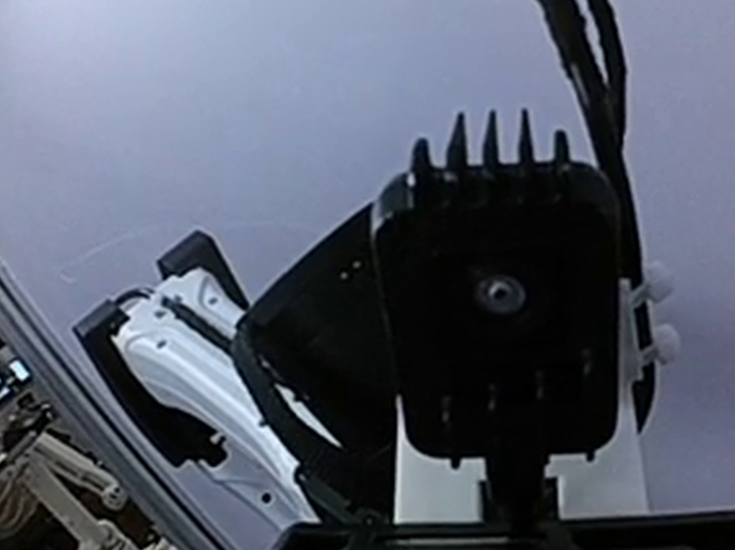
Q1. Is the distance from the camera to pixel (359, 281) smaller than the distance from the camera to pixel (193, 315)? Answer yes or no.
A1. Yes.

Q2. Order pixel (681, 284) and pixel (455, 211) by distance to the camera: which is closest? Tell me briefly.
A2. Closer: pixel (455, 211)

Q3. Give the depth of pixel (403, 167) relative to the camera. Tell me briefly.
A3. I'd say 25.8 inches.

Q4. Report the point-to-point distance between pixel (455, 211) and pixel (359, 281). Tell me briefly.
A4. Straight line: 4.3 inches.

